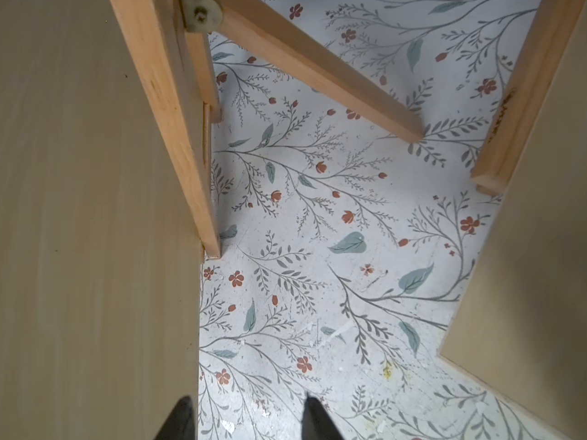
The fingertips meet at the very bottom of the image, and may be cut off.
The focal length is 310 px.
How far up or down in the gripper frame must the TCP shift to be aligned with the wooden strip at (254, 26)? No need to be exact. Up by 11 cm
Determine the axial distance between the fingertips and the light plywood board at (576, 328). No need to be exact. 4 cm
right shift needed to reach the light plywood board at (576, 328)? Yes
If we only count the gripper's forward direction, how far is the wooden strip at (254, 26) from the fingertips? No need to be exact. 10 cm
